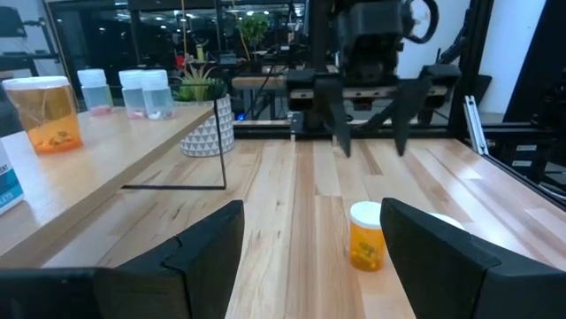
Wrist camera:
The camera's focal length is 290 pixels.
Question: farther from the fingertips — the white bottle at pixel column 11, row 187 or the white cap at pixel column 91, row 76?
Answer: the white cap

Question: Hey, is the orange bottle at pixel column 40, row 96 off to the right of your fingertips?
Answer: no

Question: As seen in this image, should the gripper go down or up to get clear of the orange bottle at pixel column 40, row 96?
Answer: down

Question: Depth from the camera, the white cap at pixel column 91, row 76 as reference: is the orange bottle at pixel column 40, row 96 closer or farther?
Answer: closer

